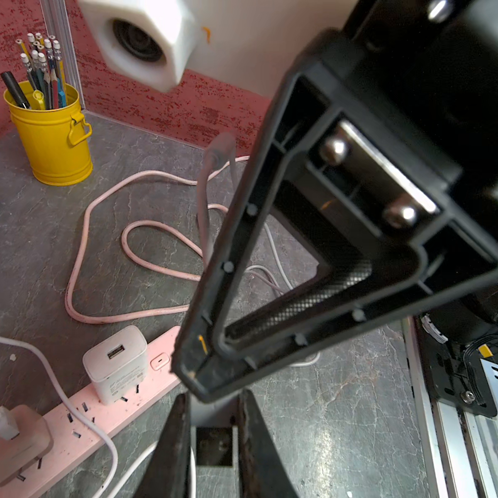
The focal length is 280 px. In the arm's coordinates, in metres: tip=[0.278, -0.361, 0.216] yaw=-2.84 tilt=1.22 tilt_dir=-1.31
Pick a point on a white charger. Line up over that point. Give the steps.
White charger: pixel (115, 362)
Where the gripper would land: (213, 405)
Error right in the picture ≈ -0.062 m
Error up in the picture ≈ 0.058 m
Picture right, in the arm's axes = (cos(yaw), sin(yaw)) = (cos(-2.84), sin(-2.84)) = (-0.955, -0.297)
Picture up, in the arm's axes = (-sin(yaw), cos(yaw)) = (0.297, -0.955)
Move = error right · picture right + error up · picture up = -0.062 · (-0.955, -0.297) + 0.058 · (0.297, -0.955) = (0.076, -0.037) m
Target = tip + move = (0.278, -0.361) + (0.076, -0.037) = (0.354, -0.398) m
Distance to move = √(0.076² + (-0.037)²) = 0.085 m
Already lined up (within 0.02 m)? 0.085 ≥ 0.02, so no
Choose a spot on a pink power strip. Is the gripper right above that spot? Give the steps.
Pink power strip: pixel (76, 441)
Where the gripper would land: (213, 405)
Error right in the picture ≈ -0.091 m
Error up in the picture ≈ 0.019 m (measured parallel to the ground, though from here the point appears below the landing spot)
Picture right, in the arm's axes = (cos(yaw), sin(yaw)) = (cos(-2.84), sin(-2.84)) = (-0.955, -0.297)
Picture up, in the arm's axes = (-sin(yaw), cos(yaw)) = (0.297, -0.955)
Move = error right · picture right + error up · picture up = -0.091 · (-0.955, -0.297) + 0.019 · (0.297, -0.955) = (0.093, 0.009) m
Target = tip + move = (0.278, -0.361) + (0.093, 0.009) = (0.371, -0.352) m
Distance to move = √(0.093² + 0.009²) = 0.093 m
Lined up (within 0.02 m)? 0.093 ≥ 0.02, so no
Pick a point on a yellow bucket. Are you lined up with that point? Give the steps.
Yellow bucket: pixel (54, 132)
Where the gripper would land: (213, 405)
Error right in the picture ≈ -0.209 m
Error up in the picture ≈ 0.347 m
Picture right, in the arm's axes = (cos(yaw), sin(yaw)) = (cos(-2.84), sin(-2.84)) = (-0.955, -0.297)
Picture up, in the arm's axes = (-sin(yaw), cos(yaw)) = (0.297, -0.955)
Move = error right · picture right + error up · picture up = -0.209 · (-0.955, -0.297) + 0.347 · (0.297, -0.955) = (0.303, -0.269) m
Target = tip + move = (0.278, -0.361) + (0.303, -0.269) = (0.581, -0.630) m
Distance to move = √(0.303² + (-0.269)²) = 0.405 m
Lined up (within 0.02 m)? 0.405 ≥ 0.02, so no
